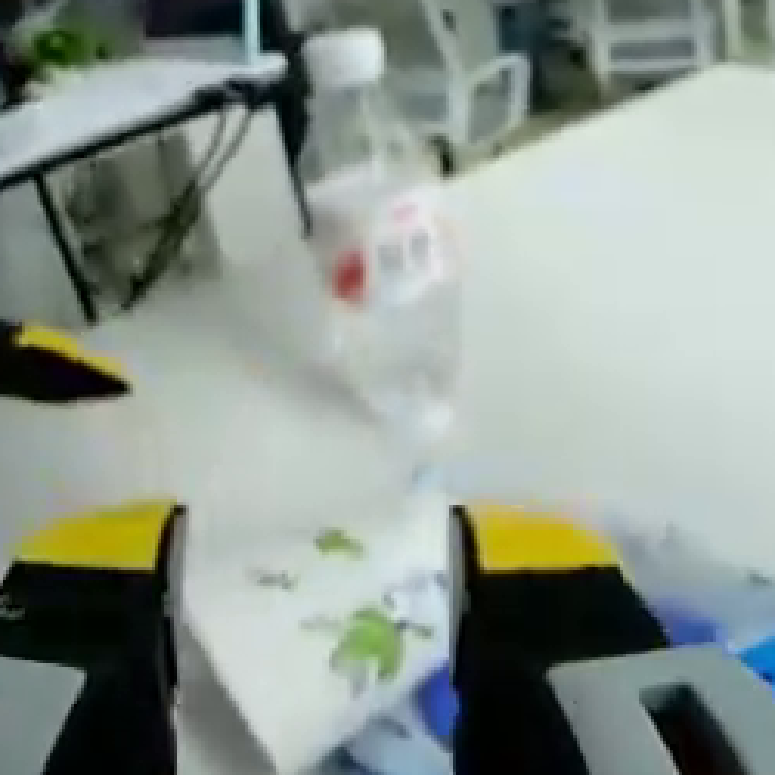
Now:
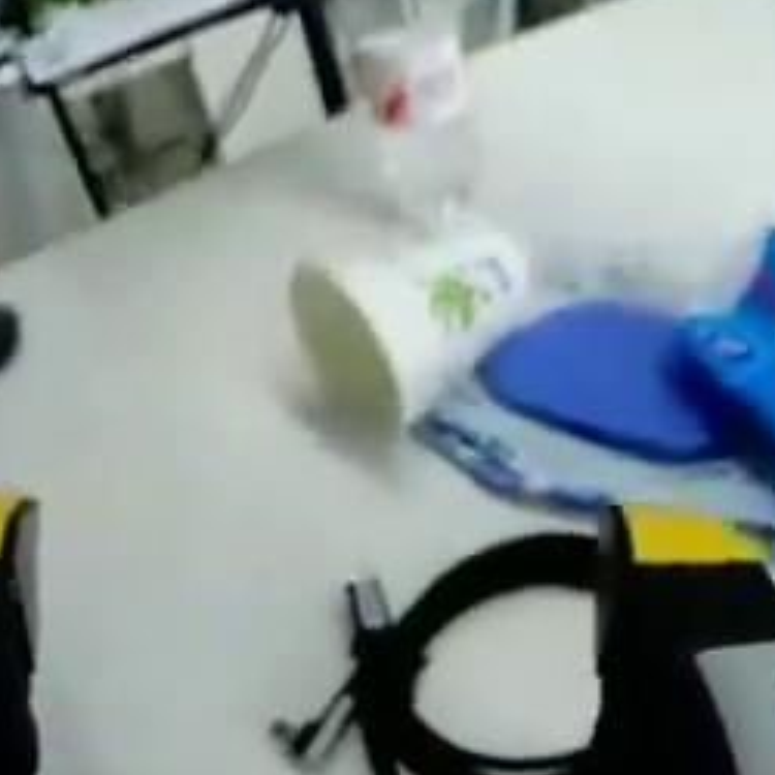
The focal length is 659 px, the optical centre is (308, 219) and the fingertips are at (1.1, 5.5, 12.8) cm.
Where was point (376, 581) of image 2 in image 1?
out of view
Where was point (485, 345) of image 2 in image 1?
[421, 676]
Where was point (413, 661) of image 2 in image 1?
out of view
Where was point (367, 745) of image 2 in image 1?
out of view
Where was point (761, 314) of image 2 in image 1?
out of view
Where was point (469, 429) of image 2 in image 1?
out of view
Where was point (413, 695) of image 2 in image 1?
out of view
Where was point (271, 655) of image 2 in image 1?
out of view
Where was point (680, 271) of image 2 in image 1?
[713, 515]
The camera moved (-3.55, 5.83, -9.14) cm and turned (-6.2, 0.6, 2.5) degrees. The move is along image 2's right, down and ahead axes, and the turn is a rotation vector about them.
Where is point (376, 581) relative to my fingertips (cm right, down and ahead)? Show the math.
Same point in image 1: out of view, so can't triangulate
Estimated depth: about 18.0 cm
Right of the camera: about 2.1 cm
Down from the camera: about 11.1 cm
Offset = (right, down, depth) - fingertips = (2.1, 11.1, 18.0) - (1.1, 5.5, 12.8) = (1.0, 5.6, 5.2) cm
Would closing now pinch that exact spot? no
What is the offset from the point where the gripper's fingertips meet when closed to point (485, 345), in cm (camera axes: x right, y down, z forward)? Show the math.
Same point in image 1: (421, 676)
Lens distortion: too large to triangulate
Estimated depth: about 25.1 cm
Right of the camera: about 7.0 cm
Down from the camera: about 5.0 cm
Offset = (right, down, depth) - fingertips = (7.0, 5.0, 25.1) - (1.1, 5.5, 12.8) = (5.9, -0.5, 12.3) cm
Would closing now pinch that exact spot? no
